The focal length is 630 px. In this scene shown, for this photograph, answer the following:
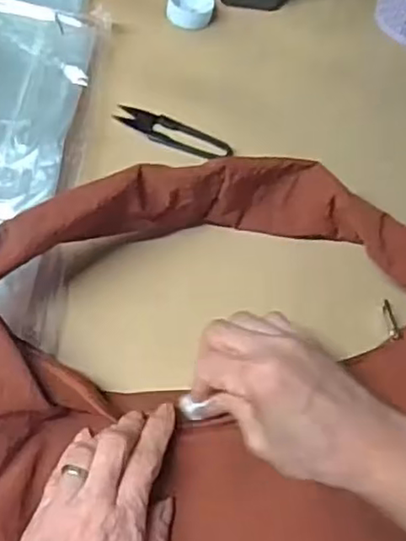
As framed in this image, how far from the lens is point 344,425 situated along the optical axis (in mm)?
353

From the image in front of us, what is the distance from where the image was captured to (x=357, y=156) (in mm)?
547

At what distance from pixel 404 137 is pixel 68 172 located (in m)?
0.291

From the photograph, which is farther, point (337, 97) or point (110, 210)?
point (337, 97)

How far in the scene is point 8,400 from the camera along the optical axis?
35.7 centimetres

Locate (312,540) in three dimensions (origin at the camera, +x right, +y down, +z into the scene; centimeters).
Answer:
(5.8, 14.6, 35.7)

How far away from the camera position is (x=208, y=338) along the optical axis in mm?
397

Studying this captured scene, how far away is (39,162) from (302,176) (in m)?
0.196

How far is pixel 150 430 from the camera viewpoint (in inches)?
14.94

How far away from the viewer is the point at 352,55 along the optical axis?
596mm

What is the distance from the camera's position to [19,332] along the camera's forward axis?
0.414 metres

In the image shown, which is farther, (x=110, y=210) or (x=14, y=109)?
(x=14, y=109)

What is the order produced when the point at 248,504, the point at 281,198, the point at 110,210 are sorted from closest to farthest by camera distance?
the point at 248,504, the point at 110,210, the point at 281,198

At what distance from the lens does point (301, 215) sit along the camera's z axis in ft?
1.551

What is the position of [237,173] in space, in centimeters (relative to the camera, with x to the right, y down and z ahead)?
(2.3, -6.7, 43.7)

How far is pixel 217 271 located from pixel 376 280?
114mm

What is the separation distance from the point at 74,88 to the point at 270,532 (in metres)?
0.360

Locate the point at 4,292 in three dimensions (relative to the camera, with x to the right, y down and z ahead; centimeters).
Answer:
(-13.6, 1.5, 42.2)

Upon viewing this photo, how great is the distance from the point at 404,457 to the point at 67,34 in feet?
1.368

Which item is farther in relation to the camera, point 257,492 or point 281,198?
point 281,198

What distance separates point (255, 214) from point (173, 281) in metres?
0.079

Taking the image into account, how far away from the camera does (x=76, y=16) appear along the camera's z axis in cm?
54.7

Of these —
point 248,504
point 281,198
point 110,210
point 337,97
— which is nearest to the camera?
point 248,504
